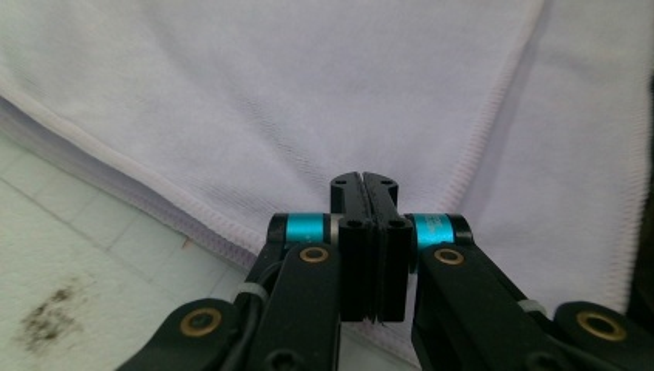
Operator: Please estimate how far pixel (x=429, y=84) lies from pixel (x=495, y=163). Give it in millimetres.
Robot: 54 millimetres
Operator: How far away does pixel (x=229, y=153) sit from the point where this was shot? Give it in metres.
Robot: 0.155 metres
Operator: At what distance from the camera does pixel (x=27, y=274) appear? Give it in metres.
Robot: 0.131 metres
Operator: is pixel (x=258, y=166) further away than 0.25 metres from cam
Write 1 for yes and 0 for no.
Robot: 0
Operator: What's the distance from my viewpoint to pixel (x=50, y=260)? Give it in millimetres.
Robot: 134 millimetres
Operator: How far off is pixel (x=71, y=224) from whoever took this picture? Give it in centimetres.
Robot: 14.1 centimetres
